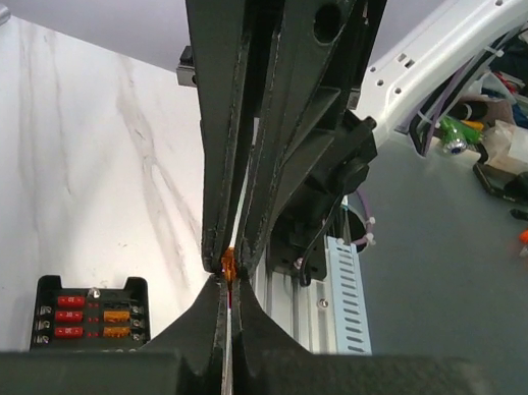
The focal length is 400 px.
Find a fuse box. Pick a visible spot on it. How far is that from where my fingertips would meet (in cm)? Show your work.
Where the fingertips would meet: at (212, 279), depth ≈ 15.0 cm
Fuse box: at (73, 319), depth ≈ 30.2 cm
Forward = object depth - fingertip depth = 30.2 - 15.0 = 15.2 cm
Right of the fingertips ≈ -11.2 cm
Down from the fingertips ≈ 4.8 cm
Distance = √(forward² + right² + down²) = √(15.2² + (-11.2)² + 4.8²) = 19.5 cm
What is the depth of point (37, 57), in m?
0.534
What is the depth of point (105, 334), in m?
0.304
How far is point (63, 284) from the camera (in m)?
0.347
